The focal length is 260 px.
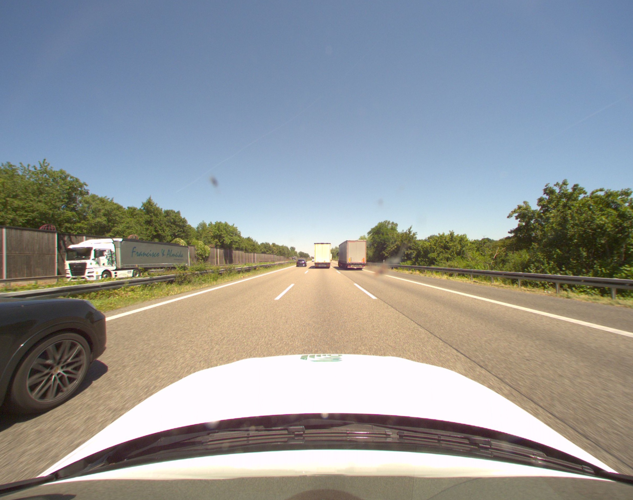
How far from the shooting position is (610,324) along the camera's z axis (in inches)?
218

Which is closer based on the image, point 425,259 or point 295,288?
point 295,288

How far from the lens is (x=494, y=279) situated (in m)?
17.5

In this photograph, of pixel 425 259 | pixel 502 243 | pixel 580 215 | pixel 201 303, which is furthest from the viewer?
pixel 425 259

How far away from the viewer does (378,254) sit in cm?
5131

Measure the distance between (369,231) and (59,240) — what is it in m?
47.2

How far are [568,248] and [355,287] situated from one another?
1139 centimetres

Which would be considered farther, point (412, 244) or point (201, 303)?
point (412, 244)

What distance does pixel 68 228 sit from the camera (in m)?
33.2

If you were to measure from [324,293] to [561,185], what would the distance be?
1802 centimetres

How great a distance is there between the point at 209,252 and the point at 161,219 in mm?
14745

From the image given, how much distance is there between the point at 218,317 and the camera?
6857mm

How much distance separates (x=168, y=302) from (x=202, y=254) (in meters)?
53.4

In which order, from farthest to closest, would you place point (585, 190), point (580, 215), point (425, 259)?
point (425, 259)
point (585, 190)
point (580, 215)

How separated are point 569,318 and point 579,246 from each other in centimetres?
1027

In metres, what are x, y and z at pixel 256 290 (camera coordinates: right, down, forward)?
(-3.00, 2.00, 12.88)

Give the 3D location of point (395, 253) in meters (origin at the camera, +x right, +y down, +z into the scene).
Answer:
(12.48, 0.49, 40.41)

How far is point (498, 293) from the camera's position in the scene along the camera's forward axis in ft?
34.4

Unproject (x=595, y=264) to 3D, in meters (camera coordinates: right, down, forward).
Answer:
(12.39, 0.63, 11.35)

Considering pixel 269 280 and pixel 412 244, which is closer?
pixel 269 280

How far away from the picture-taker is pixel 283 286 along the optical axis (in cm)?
1428

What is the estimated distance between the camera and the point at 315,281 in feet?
57.2

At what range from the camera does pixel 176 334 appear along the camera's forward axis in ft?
17.1
